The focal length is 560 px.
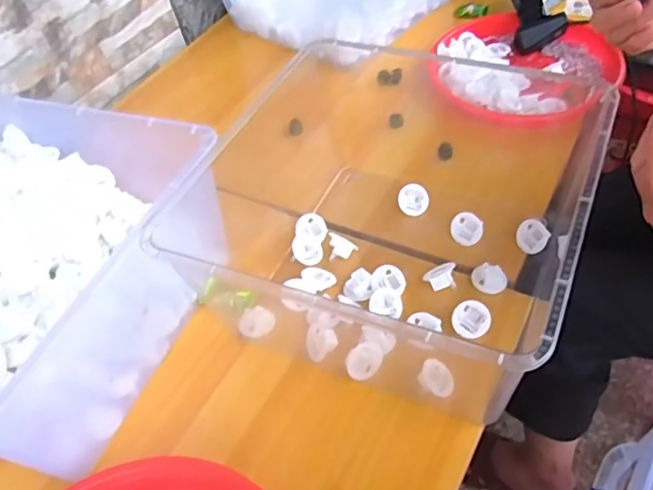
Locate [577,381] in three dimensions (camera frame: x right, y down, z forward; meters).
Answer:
(0.278, 0.151, 0.579)

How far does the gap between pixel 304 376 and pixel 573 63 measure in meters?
0.535

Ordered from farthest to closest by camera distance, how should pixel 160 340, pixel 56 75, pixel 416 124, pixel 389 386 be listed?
pixel 56 75 → pixel 416 124 → pixel 160 340 → pixel 389 386

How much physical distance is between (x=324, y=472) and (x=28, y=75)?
23.34 inches

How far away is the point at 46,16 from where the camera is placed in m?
0.722

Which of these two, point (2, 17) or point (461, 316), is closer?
point (461, 316)

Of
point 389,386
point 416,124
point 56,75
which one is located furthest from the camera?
point 56,75

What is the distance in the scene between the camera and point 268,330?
0.514m

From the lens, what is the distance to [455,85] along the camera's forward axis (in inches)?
26.96

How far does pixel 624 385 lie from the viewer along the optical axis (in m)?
0.930

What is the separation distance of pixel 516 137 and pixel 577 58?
0.621 ft

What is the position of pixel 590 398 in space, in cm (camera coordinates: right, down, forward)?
(30.2, 17.5, 59.6)

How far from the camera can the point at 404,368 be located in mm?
464

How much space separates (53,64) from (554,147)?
60.8cm

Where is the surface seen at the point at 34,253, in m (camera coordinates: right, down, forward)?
(-0.258, 0.011, 0.539)

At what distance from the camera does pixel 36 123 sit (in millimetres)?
586

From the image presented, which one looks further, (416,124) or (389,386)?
(416,124)

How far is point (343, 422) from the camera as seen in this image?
0.455m

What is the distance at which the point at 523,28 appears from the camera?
722 millimetres

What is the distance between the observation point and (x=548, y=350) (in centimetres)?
30.9

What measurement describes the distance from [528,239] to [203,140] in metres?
0.312

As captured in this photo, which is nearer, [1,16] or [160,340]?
[160,340]

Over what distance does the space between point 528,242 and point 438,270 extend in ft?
0.316
